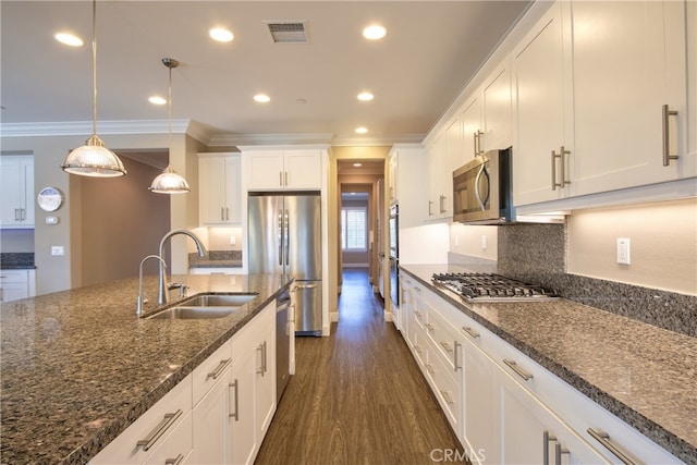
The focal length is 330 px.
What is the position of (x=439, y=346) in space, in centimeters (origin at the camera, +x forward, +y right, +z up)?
(223, 61, -77)

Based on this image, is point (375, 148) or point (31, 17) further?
point (375, 148)

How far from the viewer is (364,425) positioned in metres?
2.24

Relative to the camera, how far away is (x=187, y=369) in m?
0.98

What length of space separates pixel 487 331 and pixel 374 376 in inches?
70.7

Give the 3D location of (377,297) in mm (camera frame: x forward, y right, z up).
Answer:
(6699, 584, -1323)

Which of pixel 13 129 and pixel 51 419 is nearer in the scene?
pixel 51 419

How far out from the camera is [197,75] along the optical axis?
288 centimetres

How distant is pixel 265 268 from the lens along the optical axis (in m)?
4.12

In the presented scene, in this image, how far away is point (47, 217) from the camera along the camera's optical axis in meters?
4.12

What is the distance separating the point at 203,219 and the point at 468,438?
3.99 meters

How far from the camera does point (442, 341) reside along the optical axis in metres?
2.14

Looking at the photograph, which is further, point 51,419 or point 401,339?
point 401,339

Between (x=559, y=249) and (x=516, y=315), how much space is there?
0.63 m

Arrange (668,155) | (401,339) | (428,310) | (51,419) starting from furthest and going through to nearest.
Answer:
(401,339)
(428,310)
(668,155)
(51,419)

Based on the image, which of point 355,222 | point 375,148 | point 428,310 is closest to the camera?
point 428,310

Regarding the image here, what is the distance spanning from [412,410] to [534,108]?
6.91 feet

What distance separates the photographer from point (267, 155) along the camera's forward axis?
13.8ft

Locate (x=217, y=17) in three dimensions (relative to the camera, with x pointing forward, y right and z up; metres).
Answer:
(2.11, -0.84, 1.37)

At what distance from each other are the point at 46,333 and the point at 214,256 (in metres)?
3.52

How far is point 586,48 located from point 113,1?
8.16 feet

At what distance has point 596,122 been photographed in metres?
1.18

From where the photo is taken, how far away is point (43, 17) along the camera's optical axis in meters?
2.12
